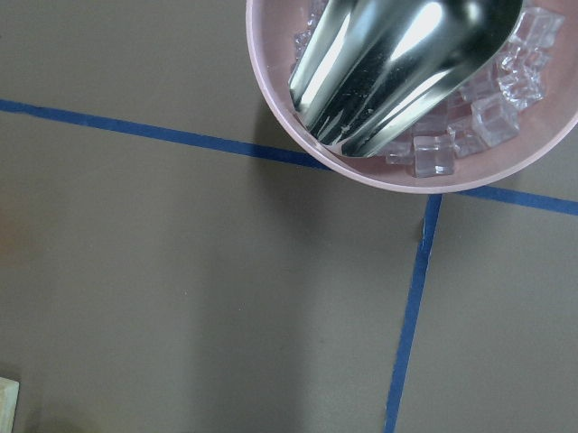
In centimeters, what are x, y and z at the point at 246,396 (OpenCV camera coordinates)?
(-3.6, 14.7, 33.8)

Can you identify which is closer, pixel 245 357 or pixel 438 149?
pixel 438 149

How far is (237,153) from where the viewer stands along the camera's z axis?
33.7cm

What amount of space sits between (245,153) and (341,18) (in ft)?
0.423

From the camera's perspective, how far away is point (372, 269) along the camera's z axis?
1.072 ft

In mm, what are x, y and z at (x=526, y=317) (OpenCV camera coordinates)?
(179, 77, 316)

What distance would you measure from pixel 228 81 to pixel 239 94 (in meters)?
0.014

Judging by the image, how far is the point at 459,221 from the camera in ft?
1.049

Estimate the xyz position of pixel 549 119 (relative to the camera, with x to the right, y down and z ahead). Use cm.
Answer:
(15.2, -5.6, 24.3)

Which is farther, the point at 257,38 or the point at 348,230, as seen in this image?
the point at 348,230

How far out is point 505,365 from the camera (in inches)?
12.50

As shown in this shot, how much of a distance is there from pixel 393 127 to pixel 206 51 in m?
0.174

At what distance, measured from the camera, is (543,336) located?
1.032 ft

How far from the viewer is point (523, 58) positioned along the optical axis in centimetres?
26.9

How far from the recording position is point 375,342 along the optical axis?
327 mm

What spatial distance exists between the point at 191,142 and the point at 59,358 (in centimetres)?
21.6

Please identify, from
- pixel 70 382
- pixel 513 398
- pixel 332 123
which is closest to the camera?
pixel 332 123

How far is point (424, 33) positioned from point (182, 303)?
0.264 m

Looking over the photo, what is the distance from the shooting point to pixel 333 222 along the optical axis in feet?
1.081

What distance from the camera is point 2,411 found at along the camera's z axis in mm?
351

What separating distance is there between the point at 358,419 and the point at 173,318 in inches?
6.61

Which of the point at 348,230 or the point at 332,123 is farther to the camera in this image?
the point at 348,230

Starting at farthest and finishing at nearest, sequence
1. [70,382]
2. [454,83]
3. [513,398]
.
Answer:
1. [70,382]
2. [513,398]
3. [454,83]
